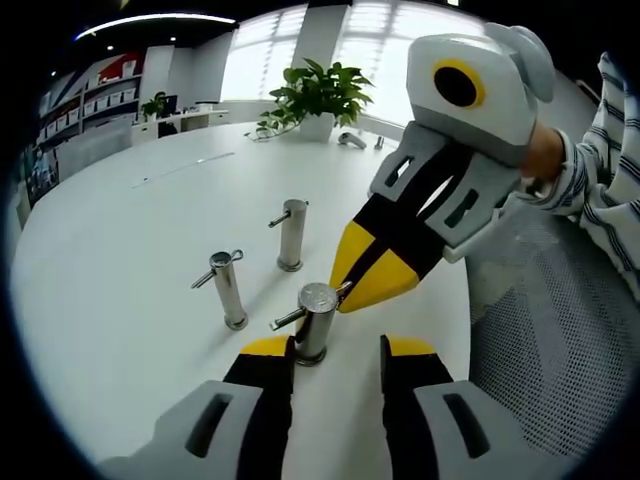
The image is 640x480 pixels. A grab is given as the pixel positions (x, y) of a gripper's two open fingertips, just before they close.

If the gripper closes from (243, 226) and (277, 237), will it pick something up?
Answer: No

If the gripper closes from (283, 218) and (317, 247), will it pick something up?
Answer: Yes

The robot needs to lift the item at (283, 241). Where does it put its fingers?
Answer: [[270, 219], [313, 254]]

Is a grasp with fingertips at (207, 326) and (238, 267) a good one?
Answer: Yes

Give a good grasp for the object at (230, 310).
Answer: [[181, 292], [277, 294]]

